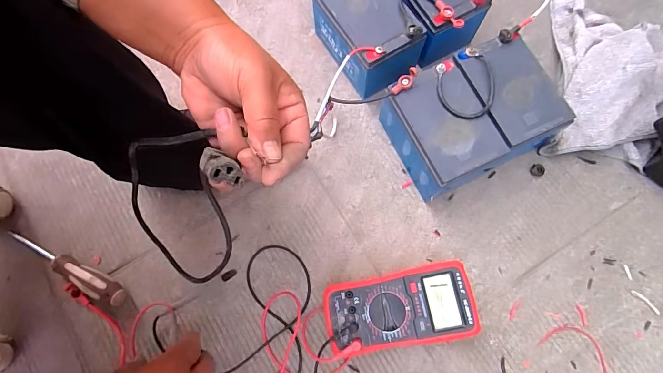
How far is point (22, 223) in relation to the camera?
545 millimetres

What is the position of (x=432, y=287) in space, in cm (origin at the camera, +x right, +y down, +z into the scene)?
(12.8, 12.7, 46.6)

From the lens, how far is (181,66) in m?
0.28

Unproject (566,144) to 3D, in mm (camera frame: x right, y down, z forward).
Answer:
(338, -60, 531)

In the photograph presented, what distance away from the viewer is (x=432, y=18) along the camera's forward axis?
51.4 cm

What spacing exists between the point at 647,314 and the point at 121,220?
74.3cm

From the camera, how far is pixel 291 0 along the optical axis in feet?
2.09

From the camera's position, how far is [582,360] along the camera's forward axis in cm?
48.2

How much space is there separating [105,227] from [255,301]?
250 millimetres

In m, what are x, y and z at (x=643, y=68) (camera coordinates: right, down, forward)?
(0.432, -0.163, 0.510)

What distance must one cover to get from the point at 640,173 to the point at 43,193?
88.8cm

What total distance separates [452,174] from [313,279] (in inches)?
9.20

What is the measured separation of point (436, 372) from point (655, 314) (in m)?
0.30

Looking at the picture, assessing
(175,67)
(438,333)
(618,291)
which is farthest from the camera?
(618,291)

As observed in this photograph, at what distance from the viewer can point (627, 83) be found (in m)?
0.51

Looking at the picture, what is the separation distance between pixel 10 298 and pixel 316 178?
0.46 metres

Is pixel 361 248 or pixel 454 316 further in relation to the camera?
pixel 361 248

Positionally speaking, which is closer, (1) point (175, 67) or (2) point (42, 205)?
(1) point (175, 67)

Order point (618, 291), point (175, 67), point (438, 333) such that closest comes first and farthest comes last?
point (175, 67), point (438, 333), point (618, 291)

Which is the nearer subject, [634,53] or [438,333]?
[438,333]

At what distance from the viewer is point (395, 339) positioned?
45.1 centimetres

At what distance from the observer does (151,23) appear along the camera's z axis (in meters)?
0.26

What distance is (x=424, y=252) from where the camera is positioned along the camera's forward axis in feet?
1.72
